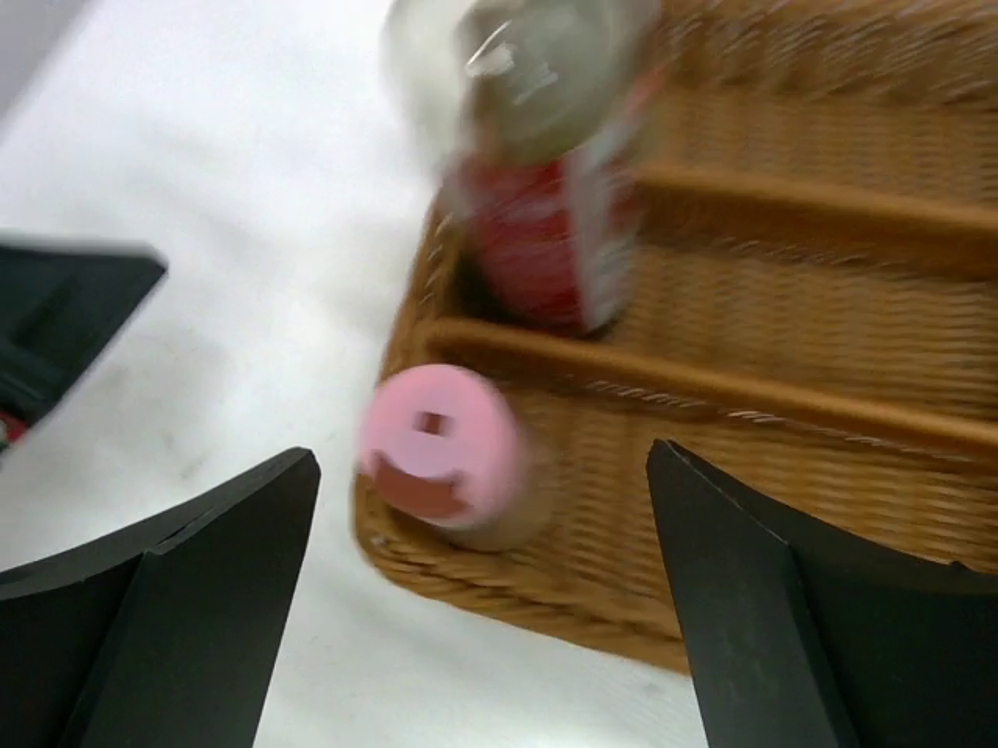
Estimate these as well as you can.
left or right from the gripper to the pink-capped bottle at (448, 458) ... Left
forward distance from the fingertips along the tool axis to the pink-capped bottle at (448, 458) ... 1.5 cm
